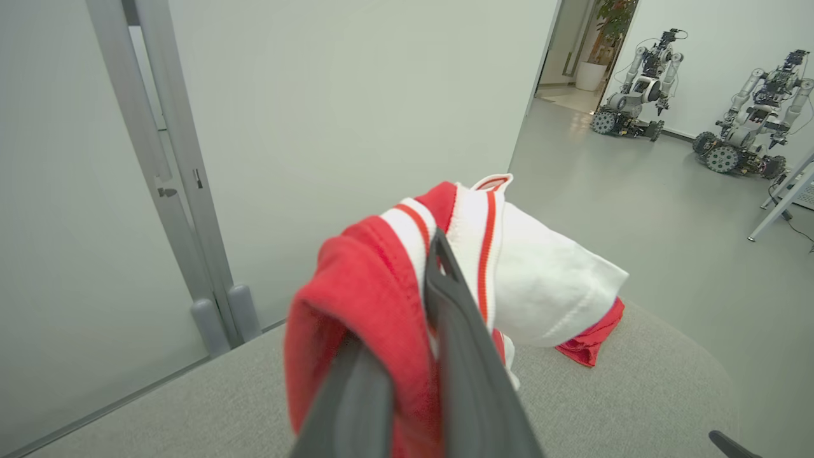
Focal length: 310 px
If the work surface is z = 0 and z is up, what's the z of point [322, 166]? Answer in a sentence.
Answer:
Its height is 6.8 centimeters.
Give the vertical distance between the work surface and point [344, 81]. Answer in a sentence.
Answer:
Its height is 23.0 centimeters.
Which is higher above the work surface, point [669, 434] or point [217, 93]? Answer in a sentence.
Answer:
Point [217, 93] is higher.
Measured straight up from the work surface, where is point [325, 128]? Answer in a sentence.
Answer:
It's 14.4 centimeters up.
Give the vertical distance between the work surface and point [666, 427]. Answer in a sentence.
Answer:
Its height is 0.0 centimeters.
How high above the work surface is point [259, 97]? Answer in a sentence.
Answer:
Its height is 20.9 centimeters.
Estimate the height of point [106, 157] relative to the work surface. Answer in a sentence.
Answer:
It's 14.4 centimeters up.
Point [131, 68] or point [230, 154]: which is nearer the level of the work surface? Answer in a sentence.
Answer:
It's point [230, 154].
